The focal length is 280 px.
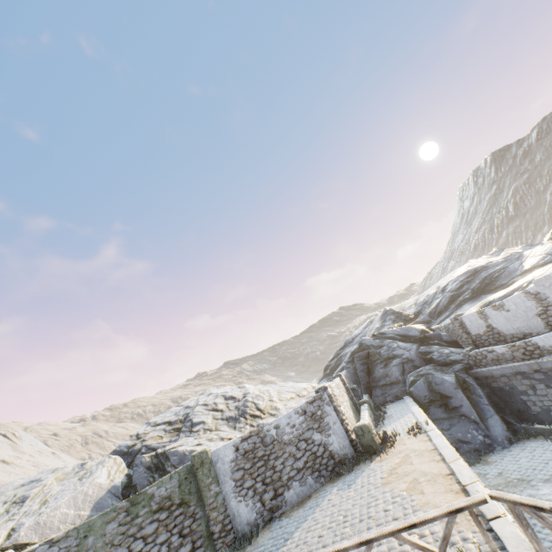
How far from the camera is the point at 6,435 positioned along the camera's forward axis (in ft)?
188

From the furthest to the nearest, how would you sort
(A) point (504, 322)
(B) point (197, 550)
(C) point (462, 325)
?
(C) point (462, 325), (A) point (504, 322), (B) point (197, 550)

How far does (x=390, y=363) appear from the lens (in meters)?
19.9

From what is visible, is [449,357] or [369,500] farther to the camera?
[449,357]

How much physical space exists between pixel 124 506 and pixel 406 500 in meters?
9.07

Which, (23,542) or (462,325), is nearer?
(23,542)

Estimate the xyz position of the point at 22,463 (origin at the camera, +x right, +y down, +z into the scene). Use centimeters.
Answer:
(-3709, 2748, 4044)

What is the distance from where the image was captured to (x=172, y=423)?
63.8 feet

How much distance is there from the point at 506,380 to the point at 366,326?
16.1 metres

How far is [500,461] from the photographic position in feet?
42.9

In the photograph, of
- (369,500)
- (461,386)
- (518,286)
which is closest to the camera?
(369,500)

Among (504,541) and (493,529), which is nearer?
(504,541)

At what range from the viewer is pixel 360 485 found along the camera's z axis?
31.1ft

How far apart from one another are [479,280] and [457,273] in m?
4.44

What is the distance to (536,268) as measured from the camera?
2269 cm

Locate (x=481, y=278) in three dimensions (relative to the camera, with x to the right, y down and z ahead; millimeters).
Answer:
(19646, 206, 26359)

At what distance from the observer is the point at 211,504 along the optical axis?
9844 millimetres

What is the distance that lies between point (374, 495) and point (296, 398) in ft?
50.8

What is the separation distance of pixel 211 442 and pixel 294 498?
4.99 m

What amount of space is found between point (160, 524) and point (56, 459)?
227ft

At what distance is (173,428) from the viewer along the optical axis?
18.6m

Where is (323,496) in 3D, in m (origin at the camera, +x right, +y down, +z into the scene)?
(1.71, 8.02, 10.05)

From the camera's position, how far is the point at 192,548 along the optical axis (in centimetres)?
929
